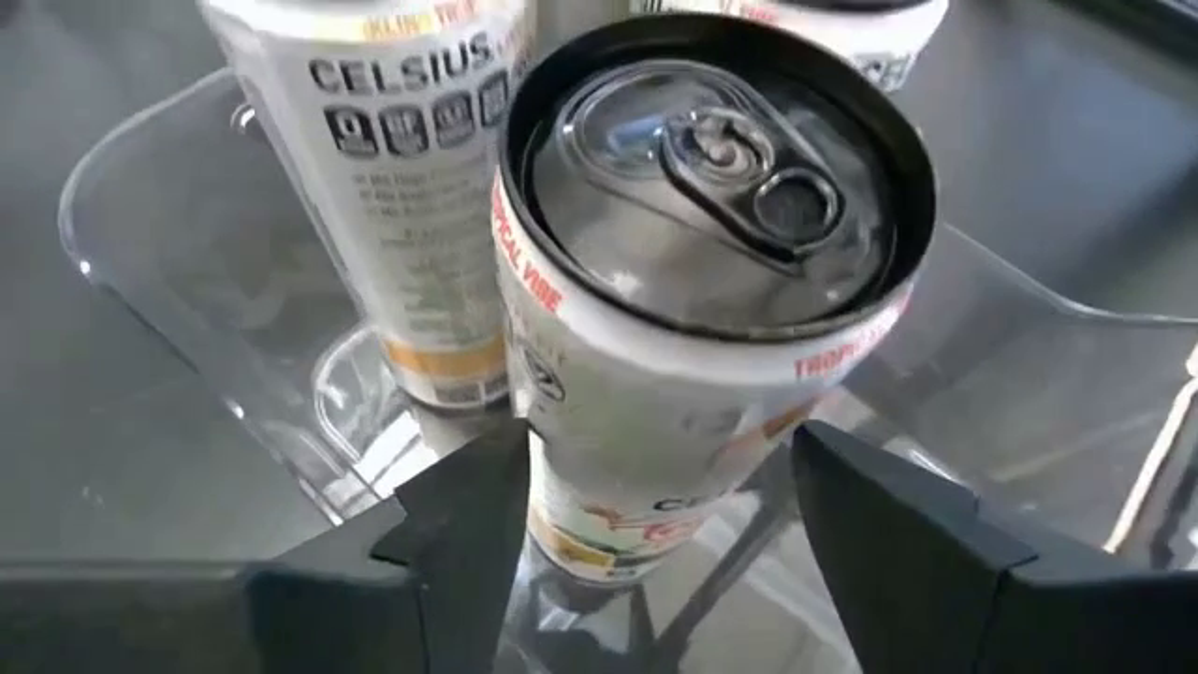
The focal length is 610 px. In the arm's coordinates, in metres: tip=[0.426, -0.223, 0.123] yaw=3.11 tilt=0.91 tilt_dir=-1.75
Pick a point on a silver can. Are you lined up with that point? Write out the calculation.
Silver can: at (712, 244)
Spot straight below the gripper: (660, 448)
Gap right in the image ≈ -0.005 m (measured in the arm's xy plane; from this camera angle, the point appears right of the landing spot)
Gap up in the image ≈ 0.007 m
Image right, in the arm's axes = (cos(yaw), sin(yaw)) = (cos(3.11), sin(3.11)) = (-1.000, 0.032)
Image up, in the arm's axes = (-sin(yaw), cos(yaw)) = (-0.032, -1.000)
Move = gap right × image right + gap up × image up = -0.005 × (-1.000, 0.032) + 0.007 × (-0.032, -1.000) = (0.005, -0.007) m
New position = tip + move = (0.426, -0.223) + (0.005, -0.007) = (0.431, -0.230) m
Length of the move = √(0.005² + (-0.007)²) = 0.009 m
Lined up (within 0.02 m)? 0.009 < 0.02, so yes
